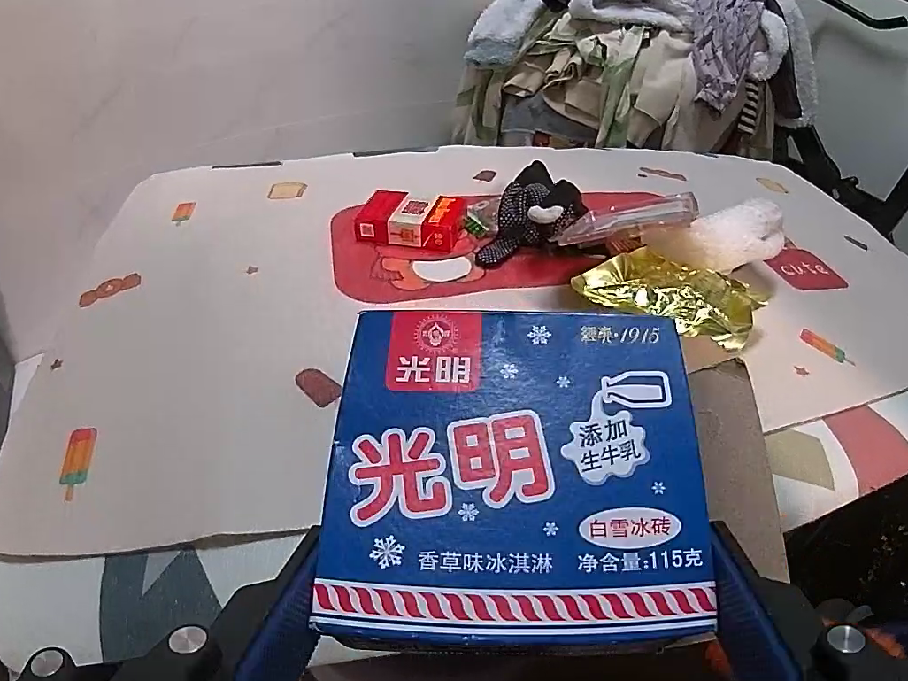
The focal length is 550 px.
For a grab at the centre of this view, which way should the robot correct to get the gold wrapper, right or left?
Right
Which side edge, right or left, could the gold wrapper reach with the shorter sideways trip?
Right
